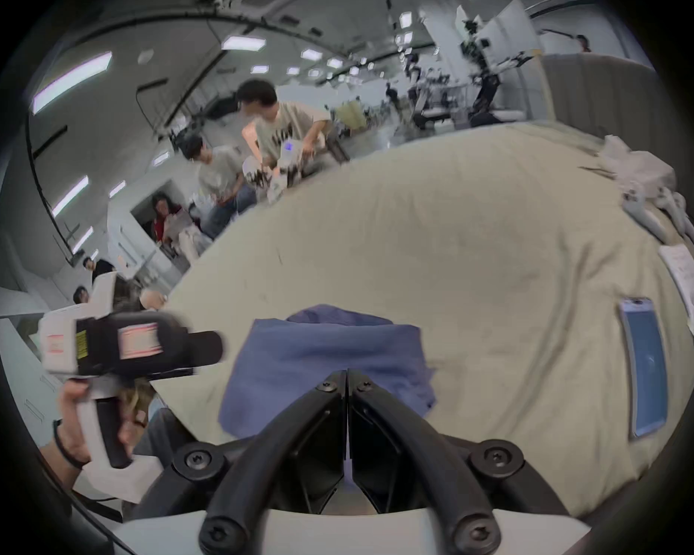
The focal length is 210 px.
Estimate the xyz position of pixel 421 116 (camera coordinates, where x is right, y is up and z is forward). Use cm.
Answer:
(130.5, 285.1, 288.4)

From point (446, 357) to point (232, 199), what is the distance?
2053 mm

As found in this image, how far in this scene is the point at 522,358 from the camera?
0.14 m

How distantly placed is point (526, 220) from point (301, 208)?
2.065 ft

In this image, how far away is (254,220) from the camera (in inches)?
36.26

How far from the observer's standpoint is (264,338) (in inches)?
7.59

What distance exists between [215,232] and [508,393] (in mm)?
2006

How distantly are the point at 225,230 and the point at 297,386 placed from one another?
4.225 feet

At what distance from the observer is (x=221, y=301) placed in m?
0.47

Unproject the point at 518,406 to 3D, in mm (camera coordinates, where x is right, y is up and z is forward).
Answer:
(142, -107, 115)

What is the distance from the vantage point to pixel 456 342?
0.18m

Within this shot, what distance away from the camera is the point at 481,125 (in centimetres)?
161.1

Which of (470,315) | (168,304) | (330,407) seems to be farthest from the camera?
(168,304)

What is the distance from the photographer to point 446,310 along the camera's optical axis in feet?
0.70

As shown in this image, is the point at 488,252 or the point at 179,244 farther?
the point at 179,244

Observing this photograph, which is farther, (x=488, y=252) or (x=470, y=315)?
(x=488, y=252)

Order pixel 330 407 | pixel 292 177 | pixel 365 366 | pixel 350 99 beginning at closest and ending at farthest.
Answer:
1. pixel 330 407
2. pixel 365 366
3. pixel 292 177
4. pixel 350 99

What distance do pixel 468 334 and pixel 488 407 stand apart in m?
0.08

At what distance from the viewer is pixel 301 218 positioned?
23.94 inches

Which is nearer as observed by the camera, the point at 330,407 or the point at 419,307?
the point at 330,407

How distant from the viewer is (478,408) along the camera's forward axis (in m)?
0.13

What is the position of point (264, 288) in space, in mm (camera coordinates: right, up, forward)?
(-169, -22, 413)

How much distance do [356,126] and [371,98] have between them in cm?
105.9
